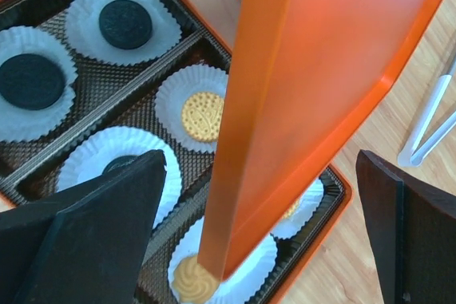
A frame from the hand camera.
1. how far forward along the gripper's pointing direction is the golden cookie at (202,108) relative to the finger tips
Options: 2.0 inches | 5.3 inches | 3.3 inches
5.3 inches
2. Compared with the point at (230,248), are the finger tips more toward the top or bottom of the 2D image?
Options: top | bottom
top
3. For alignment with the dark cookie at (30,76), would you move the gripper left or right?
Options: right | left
left
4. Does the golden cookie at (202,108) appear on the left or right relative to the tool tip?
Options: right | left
left
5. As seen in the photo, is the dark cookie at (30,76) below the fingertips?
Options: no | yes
no
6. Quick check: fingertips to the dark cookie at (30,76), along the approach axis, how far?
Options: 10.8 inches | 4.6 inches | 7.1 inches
4.6 inches
